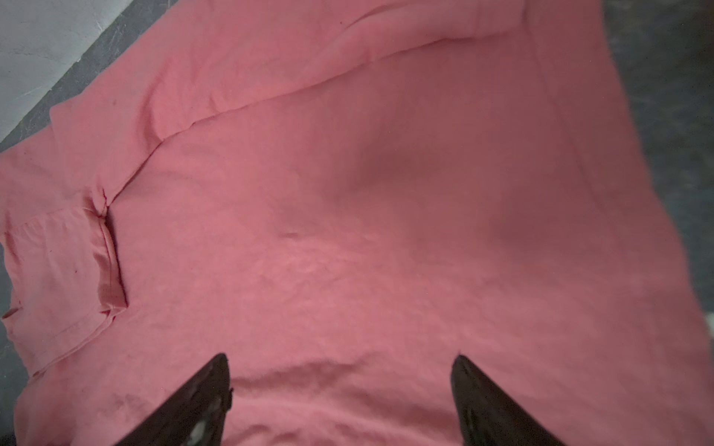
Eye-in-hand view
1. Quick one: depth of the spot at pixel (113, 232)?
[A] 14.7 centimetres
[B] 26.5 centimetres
[B]
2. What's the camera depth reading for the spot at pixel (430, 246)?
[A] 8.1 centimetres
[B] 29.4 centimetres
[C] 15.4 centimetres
[C]
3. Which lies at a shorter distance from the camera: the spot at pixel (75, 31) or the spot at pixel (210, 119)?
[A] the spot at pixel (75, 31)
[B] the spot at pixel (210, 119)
[B]
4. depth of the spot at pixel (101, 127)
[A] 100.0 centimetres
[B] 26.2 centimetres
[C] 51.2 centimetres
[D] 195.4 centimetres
[B]
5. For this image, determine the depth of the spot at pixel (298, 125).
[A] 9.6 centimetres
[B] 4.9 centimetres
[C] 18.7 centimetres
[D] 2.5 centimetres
[C]
